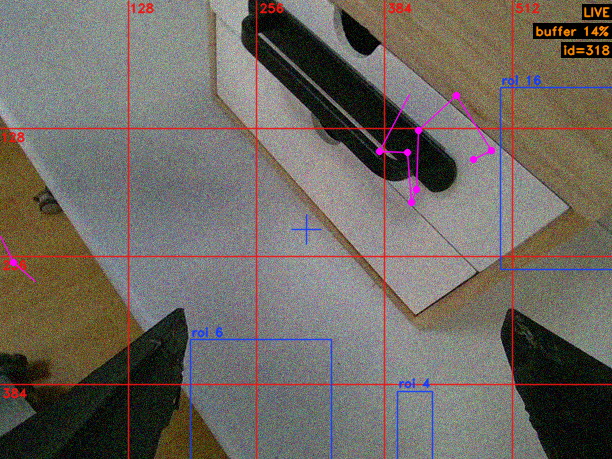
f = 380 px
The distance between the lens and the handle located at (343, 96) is 253 mm.
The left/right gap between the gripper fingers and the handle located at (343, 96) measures 16 mm to the right.
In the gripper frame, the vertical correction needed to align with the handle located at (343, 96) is 23 mm up.
